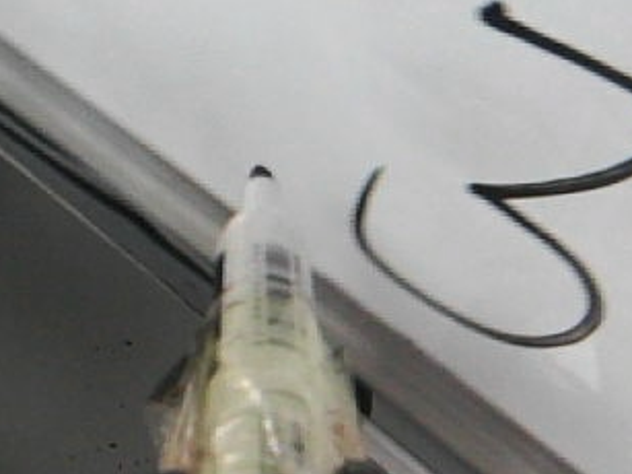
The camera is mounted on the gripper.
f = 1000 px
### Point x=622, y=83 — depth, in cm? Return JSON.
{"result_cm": 19.3}

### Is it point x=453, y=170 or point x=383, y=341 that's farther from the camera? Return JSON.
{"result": "point x=383, y=341"}

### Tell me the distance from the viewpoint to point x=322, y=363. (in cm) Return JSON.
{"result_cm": 12.9}

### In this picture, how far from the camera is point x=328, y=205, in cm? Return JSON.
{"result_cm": 25.1}

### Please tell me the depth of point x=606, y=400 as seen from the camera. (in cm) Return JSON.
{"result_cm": 22.9}

